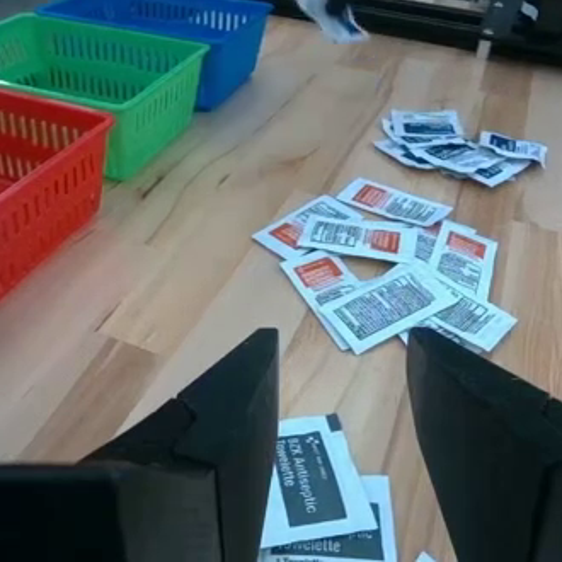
(1) Determine the lateral and vertical displacement of the end effector required to align it with the white alcohol packet near (317, 501) in the end effector's frame. (Unit: cm) Reply in plain English.
Solution: You point straight at the white alcohol packet near (317, 501) after moving 0.3 cm left and 8.8 cm down.
